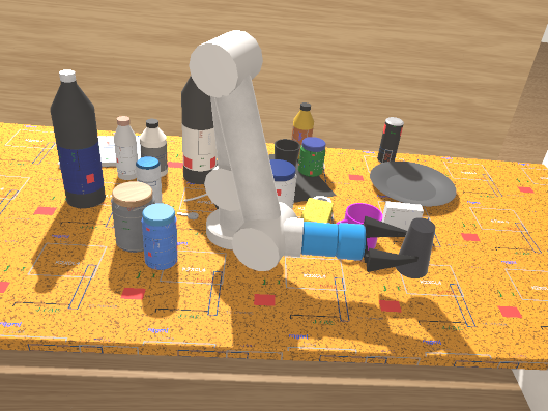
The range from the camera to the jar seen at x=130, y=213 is 102.7 centimeters.
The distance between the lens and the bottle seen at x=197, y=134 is 125.3 centimeters.
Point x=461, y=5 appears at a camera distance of 164.6 centimeters.
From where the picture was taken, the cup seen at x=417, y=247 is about 96.4 centimeters away.
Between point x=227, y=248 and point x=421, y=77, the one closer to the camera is point x=227, y=248.
